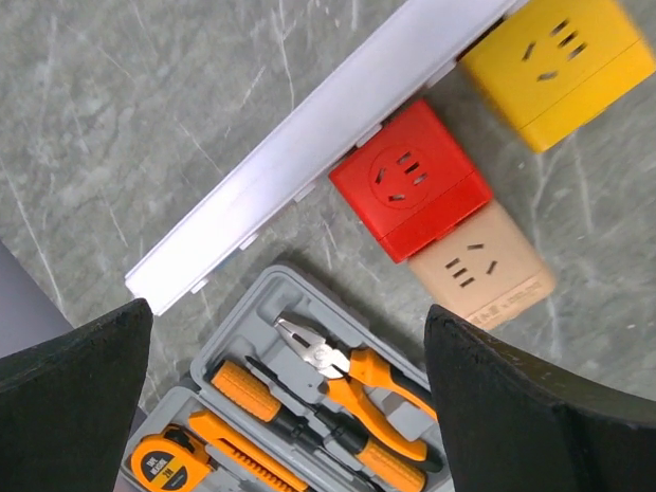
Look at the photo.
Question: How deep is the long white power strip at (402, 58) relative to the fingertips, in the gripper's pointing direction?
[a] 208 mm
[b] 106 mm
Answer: [b] 106 mm

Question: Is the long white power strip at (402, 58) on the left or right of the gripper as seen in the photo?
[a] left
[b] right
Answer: [b] right

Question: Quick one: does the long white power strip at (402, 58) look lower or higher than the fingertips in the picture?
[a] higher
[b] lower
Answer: [a] higher

